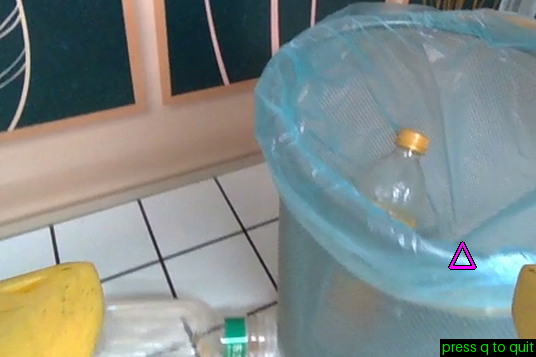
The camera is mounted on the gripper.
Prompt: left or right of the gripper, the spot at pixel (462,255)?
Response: right

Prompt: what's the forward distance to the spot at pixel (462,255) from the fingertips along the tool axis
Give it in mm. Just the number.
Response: 96

